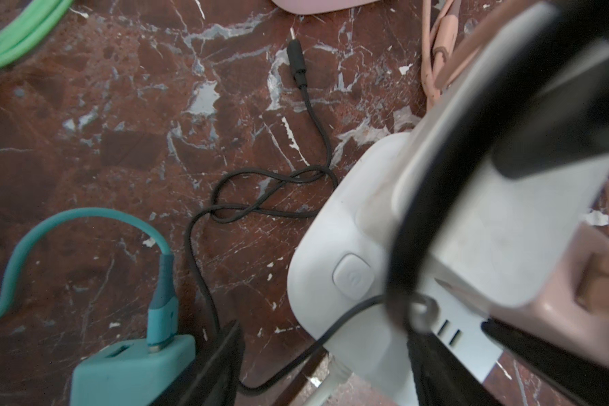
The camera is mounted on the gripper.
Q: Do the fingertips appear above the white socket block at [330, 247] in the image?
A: No.
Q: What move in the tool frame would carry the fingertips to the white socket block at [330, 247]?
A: 3 millimetres right, 29 millimetres up, 17 millimetres forward.
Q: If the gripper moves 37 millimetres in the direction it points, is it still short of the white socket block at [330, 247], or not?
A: No.
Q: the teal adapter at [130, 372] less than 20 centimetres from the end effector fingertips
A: Yes.
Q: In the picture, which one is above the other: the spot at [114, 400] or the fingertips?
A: The fingertips.
